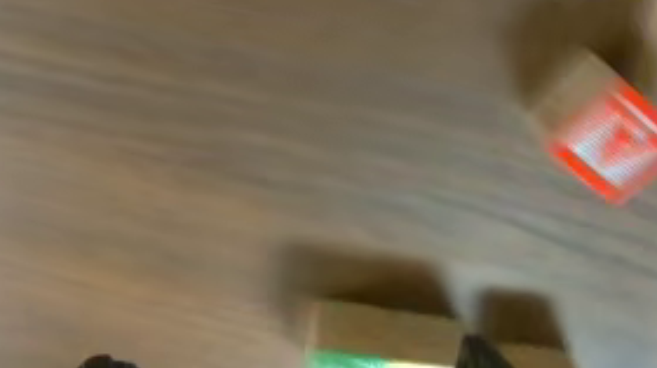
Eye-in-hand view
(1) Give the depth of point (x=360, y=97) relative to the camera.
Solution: approx. 10.4 inches
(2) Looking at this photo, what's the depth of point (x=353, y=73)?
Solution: approx. 10.2 inches
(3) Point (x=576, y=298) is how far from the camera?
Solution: approx. 12.1 inches
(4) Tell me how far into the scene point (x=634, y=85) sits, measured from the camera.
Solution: approx. 10.1 inches
